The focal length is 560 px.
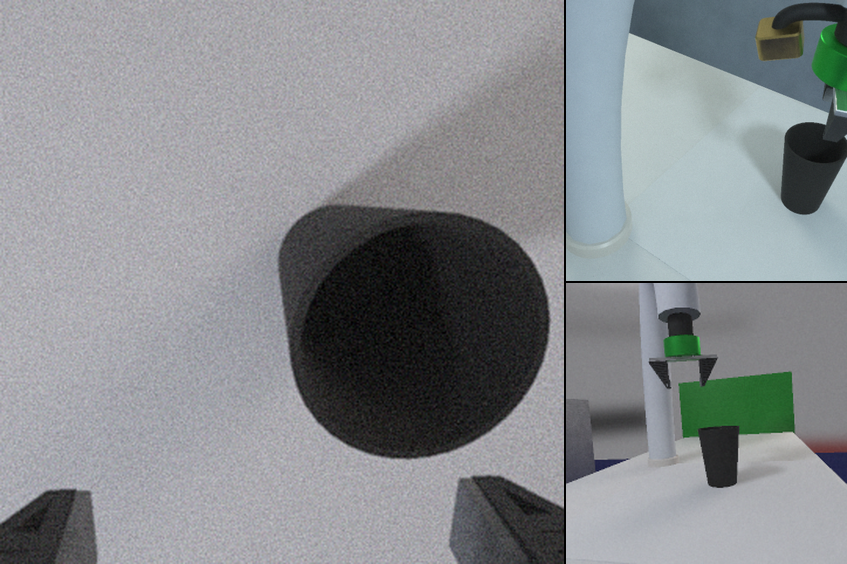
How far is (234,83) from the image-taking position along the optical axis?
24.6cm

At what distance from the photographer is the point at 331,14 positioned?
9.65 inches

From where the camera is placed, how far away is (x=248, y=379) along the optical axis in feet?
0.94

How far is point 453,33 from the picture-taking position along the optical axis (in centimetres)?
25.6

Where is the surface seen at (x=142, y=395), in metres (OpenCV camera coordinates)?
(-0.072, 0.058, 0.279)

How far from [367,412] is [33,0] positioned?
0.21m

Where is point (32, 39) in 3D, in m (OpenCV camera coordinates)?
(-0.107, -0.103, 0.228)

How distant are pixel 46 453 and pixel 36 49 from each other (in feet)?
0.65

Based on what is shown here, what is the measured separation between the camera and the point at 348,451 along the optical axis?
30.5 cm

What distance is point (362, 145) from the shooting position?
0.26 m

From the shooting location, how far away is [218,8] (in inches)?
9.34

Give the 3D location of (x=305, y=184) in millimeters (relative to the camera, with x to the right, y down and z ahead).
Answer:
(10, -46, 263)

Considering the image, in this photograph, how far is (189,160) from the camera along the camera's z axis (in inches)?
9.91

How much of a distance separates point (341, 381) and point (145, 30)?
168 mm

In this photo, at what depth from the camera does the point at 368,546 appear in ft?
1.06
